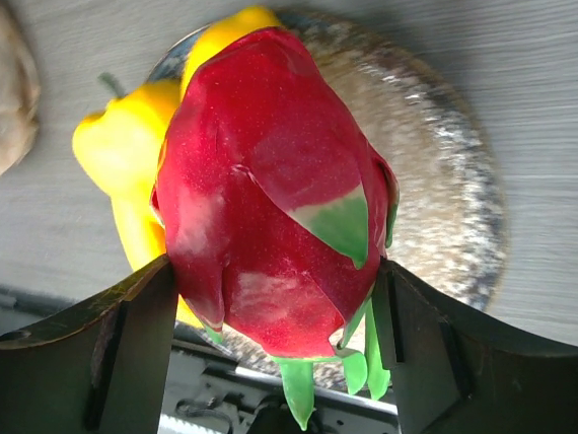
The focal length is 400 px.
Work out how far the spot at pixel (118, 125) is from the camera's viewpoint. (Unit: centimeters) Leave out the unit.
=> 21.9
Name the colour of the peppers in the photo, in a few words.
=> Bright yellow.
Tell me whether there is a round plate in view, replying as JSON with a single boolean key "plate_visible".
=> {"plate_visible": true}
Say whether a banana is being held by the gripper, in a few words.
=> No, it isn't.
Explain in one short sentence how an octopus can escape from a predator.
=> An octopus can squirt a cloud of ink to hide itself while it swims away.
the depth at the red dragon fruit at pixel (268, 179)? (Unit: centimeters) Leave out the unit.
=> 11.4
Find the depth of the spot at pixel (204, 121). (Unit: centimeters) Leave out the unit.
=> 12.1
